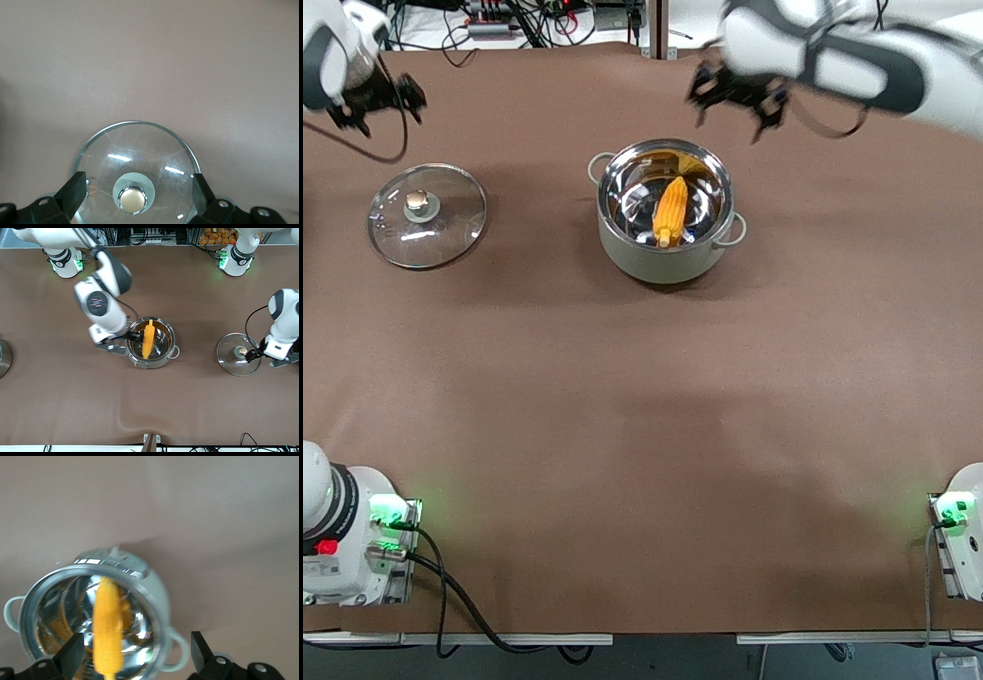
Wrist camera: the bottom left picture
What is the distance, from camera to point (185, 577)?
1.252ft

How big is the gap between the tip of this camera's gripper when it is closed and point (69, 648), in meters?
0.061

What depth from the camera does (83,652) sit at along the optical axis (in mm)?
145

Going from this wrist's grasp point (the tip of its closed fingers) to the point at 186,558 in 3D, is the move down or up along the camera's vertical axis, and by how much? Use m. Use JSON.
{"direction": "up", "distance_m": 0.080}

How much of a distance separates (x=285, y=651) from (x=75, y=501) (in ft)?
1.816

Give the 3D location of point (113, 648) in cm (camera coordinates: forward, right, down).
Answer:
(29.9, -6.1, 13.3)

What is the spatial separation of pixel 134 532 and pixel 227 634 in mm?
302

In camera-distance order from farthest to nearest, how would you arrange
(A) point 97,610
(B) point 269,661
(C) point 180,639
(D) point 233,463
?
1. (B) point 269,661
2. (D) point 233,463
3. (A) point 97,610
4. (C) point 180,639

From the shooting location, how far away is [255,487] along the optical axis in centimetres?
33.1

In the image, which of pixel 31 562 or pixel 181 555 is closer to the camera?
pixel 181 555

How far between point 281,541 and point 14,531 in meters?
0.557

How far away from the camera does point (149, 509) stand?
0.358 meters

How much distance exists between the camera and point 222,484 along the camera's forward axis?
335 mm

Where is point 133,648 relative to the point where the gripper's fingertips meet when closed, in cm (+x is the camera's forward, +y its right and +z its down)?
(16.6, -2.0, 8.7)

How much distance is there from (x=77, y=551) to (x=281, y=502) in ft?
1.362

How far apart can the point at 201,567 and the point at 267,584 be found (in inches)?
5.51

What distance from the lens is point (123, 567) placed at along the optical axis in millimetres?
265

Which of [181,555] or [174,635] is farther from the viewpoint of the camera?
[181,555]

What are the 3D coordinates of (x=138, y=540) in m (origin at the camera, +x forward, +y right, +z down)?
(0.374, -0.024, -0.059)

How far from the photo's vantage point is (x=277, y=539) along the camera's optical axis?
346mm

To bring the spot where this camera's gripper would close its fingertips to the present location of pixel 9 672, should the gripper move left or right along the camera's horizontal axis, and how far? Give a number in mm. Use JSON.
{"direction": "left", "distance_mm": 64}

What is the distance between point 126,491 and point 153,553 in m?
0.133

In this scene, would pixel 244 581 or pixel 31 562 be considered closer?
pixel 244 581

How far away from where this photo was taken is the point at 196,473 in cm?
33.5

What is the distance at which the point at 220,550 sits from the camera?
0.363 m

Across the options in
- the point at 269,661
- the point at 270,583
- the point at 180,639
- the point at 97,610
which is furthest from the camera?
the point at 269,661

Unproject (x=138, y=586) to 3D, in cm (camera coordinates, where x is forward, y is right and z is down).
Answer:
(25.2, -1.7, 2.5)
